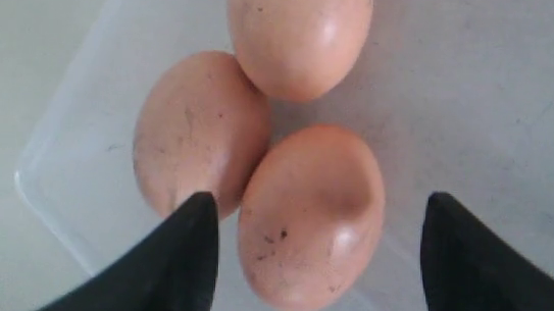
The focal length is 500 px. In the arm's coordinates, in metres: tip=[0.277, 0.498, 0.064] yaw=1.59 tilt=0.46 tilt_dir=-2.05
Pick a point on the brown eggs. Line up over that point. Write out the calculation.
Brown eggs: pixel (310, 216)
Spot straight below the gripper: (339, 210)
Gap right in the picture: about -0.008 m
Gap up in the picture: about -0.002 m
Picture right, in the arm's axes = (cos(yaw), sin(yaw)) = (cos(1.59), sin(1.59)) = (-0.019, 1.000)
Picture up, in the arm's axes = (-sin(yaw), cos(yaw)) = (-1.000, -0.019)
Move = gap right * picture right + gap up * picture up = -0.008 * (-0.019, 1.000) + (-0.002) * (-1.000, -0.019) = (0.002, -0.008) m
New position = tip + move = (0.277, 0.498) + (0.002, -0.008) = (0.279, 0.490) m
Distance to move = sqrt(0.002^2 + (-0.008)^2) = 0.008 m
Lined up to begin with (within 0.02 m)? 0.008 < 0.02, so yes
